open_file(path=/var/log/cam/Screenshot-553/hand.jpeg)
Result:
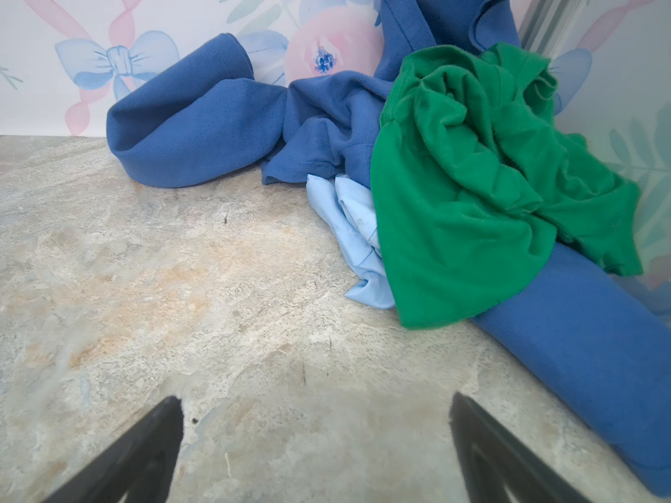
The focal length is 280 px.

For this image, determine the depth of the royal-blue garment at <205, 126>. 10.8 in
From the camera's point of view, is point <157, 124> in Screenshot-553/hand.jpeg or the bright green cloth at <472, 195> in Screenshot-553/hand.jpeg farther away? Point <157, 124> in Screenshot-553/hand.jpeg
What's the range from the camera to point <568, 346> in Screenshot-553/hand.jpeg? 7.0 in
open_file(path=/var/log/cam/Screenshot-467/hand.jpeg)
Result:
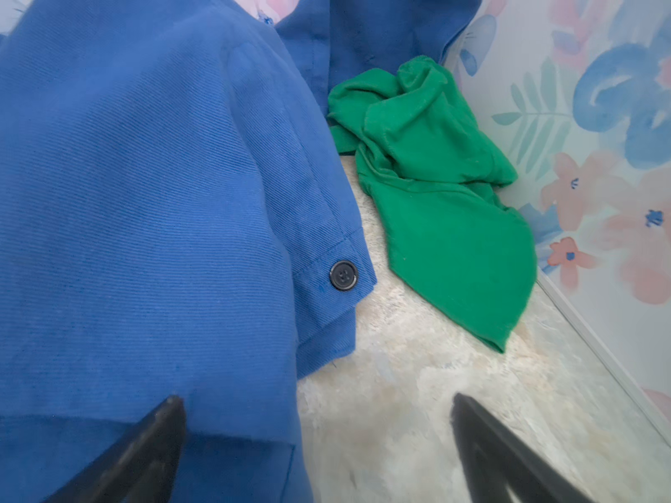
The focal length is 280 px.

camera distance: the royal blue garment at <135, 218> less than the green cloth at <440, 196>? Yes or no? Yes
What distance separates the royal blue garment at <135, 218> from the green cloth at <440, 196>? 9.8 in
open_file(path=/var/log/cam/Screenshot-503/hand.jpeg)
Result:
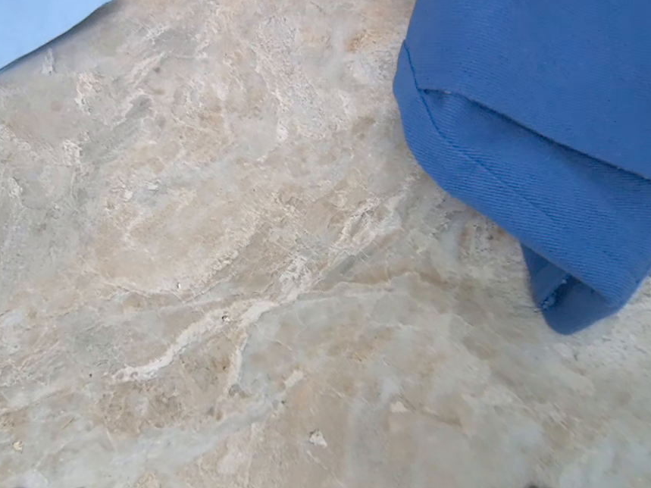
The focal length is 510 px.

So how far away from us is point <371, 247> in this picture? 11.4 in
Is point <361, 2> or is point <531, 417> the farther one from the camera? Point <361, 2>
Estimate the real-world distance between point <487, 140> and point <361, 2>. 6.9 in
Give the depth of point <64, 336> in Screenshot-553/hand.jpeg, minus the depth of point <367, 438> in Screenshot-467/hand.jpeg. 1.2 in
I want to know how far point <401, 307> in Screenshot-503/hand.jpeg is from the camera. 10.9 in
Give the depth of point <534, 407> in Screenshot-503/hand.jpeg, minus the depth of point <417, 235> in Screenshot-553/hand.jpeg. 2.3 in
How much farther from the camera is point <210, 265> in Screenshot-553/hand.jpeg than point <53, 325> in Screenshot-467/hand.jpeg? 5.7 in
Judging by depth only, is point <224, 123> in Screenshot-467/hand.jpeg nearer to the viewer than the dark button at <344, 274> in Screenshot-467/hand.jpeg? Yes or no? Yes
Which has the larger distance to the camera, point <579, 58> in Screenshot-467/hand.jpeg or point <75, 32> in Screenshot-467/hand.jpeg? Point <579, 58> in Screenshot-467/hand.jpeg
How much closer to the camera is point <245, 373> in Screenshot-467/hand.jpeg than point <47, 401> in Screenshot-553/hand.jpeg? 2.0 in
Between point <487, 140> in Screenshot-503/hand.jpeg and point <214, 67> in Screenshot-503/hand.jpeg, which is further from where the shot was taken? Point <214, 67> in Screenshot-503/hand.jpeg
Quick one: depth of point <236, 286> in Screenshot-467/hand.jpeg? 4.9 in
